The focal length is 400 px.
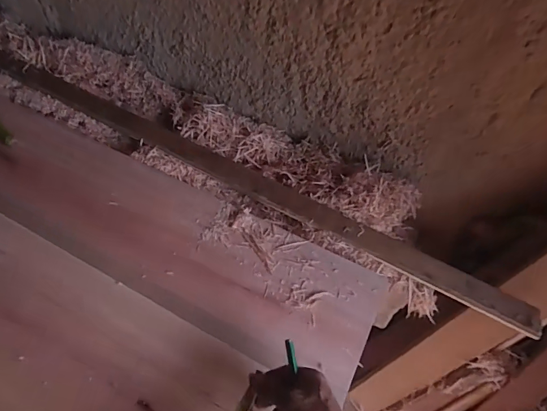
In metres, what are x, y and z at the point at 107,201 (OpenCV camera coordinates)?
(-0.300, -0.008, 0.686)

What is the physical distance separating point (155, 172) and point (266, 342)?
396 millimetres

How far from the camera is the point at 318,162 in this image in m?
0.809

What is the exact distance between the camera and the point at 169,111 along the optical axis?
2.868ft

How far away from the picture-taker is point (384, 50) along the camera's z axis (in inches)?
26.56

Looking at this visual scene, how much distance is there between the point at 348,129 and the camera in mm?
812

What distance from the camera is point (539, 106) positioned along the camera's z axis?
2.090 feet

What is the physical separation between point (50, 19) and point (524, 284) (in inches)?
47.14

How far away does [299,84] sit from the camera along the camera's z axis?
78.4 cm

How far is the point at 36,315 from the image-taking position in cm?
55.2

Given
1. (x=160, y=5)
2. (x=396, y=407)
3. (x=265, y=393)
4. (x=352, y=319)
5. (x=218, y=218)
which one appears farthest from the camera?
(x=396, y=407)

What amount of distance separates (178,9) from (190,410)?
71.7cm

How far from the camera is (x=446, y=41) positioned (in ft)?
2.063

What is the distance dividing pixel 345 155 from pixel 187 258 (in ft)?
1.332

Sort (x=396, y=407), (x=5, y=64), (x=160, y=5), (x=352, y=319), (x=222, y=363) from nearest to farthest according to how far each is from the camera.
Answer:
(x=222, y=363) < (x=352, y=319) < (x=160, y=5) < (x=5, y=64) < (x=396, y=407)

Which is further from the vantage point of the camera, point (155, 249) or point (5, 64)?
point (5, 64)

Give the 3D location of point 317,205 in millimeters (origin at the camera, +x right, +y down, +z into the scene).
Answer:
(80, 0, 748)

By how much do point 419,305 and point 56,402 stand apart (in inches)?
24.09

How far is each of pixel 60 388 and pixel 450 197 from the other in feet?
2.485

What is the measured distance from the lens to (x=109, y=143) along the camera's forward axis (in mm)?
829

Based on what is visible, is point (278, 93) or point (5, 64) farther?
point (5, 64)

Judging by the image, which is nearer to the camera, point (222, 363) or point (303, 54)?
point (222, 363)

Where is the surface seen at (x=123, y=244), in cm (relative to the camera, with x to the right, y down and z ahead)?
(-25.4, 6.6, 64.6)
